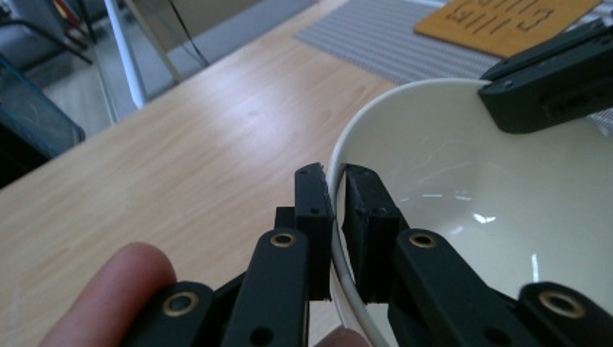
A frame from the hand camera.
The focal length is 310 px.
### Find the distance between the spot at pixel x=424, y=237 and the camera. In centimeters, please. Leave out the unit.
7.0

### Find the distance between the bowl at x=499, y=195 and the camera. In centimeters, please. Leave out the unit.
14.7

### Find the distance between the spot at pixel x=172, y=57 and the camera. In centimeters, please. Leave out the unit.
157.2

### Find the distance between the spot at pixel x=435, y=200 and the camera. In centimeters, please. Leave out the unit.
15.6

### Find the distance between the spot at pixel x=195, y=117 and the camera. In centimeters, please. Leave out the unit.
39.8

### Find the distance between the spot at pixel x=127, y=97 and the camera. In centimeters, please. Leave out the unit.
212.2

